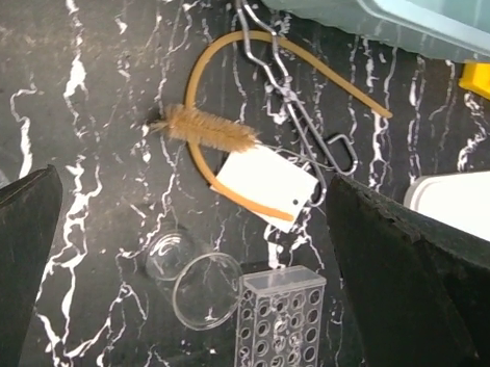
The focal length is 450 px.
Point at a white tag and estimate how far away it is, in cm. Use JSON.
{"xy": [258, 173], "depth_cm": 40.7}
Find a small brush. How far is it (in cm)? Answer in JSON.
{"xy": [190, 125], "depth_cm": 35.1}
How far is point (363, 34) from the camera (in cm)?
44.0
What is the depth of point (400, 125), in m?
0.494
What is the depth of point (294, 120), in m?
0.420
